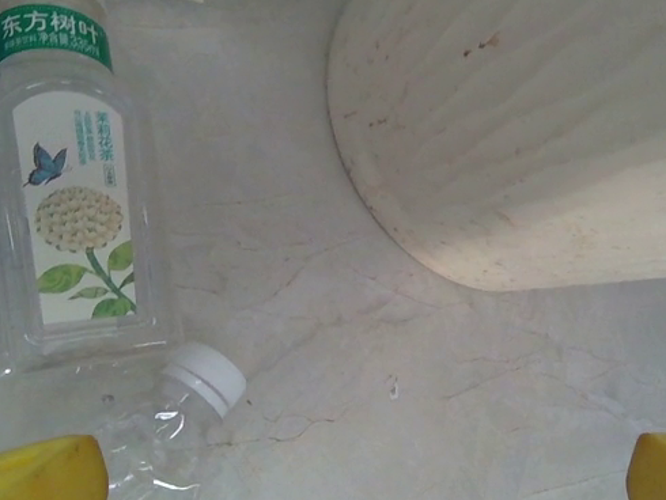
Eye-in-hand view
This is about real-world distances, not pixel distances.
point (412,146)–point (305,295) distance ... 9.0 cm.
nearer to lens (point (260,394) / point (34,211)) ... Point (34,211).
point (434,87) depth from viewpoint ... 20.7 cm.
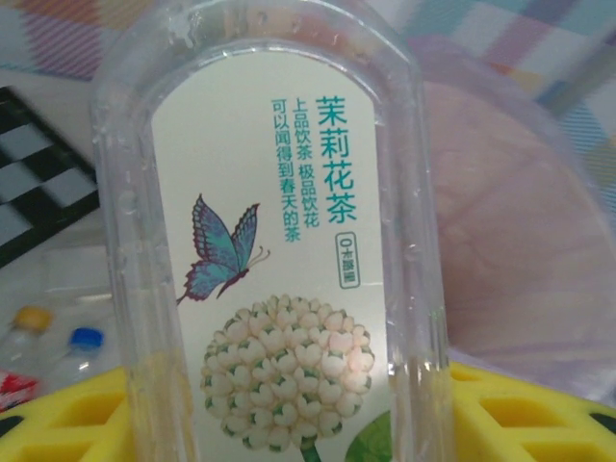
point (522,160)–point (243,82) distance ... 36.9 cm.
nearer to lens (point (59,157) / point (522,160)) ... Point (522,160).
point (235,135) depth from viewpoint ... 5.7 cm.
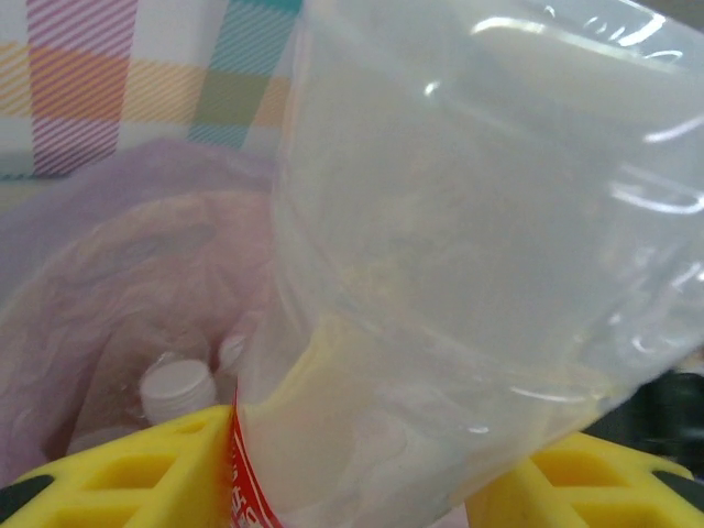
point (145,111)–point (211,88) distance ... 8.4 cm.
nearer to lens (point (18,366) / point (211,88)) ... Point (18,366).
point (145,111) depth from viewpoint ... 51.8 cm.
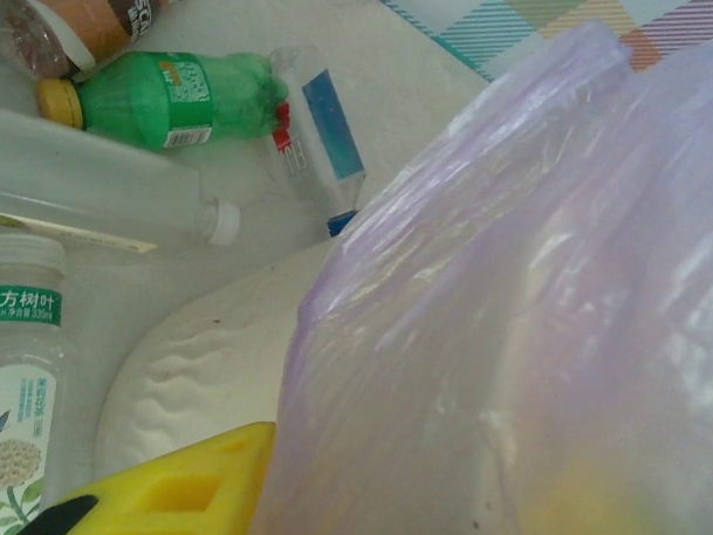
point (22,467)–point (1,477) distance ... 0.8 cm.
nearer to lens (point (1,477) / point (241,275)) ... Point (1,477).
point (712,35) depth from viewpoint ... 58.3 cm.
